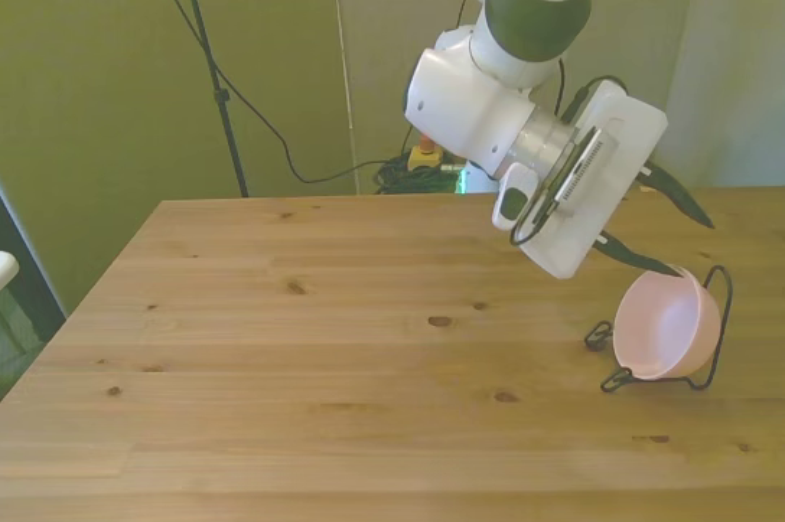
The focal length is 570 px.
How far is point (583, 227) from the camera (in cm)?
58.7
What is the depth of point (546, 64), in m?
0.565
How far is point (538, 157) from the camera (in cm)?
56.3
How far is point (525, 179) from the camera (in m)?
0.570
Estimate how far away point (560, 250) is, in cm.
59.1
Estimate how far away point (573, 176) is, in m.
0.588
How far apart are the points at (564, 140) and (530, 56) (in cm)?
8.8
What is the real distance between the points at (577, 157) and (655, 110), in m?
0.091
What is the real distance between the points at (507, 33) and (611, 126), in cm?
14.6
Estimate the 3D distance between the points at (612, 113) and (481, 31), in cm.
15.6
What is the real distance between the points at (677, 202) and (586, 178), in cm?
9.5
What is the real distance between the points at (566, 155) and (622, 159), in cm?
5.8
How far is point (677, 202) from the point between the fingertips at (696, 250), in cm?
5.6
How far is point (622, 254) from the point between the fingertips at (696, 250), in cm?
7.7
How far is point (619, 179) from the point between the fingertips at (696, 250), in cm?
11.2
